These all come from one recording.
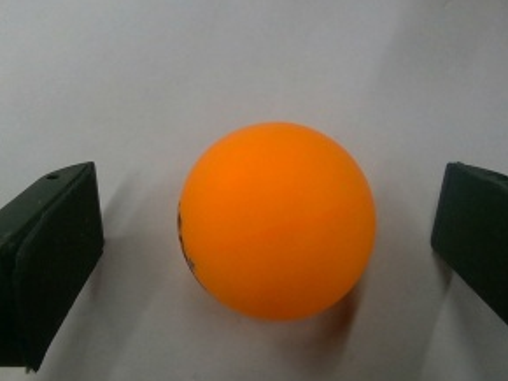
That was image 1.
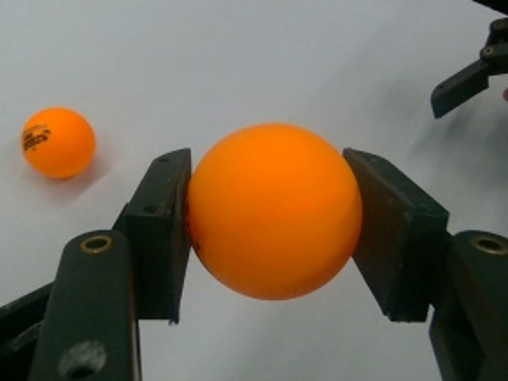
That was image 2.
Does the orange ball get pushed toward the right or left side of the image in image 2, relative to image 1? left
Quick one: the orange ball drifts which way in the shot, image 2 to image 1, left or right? right
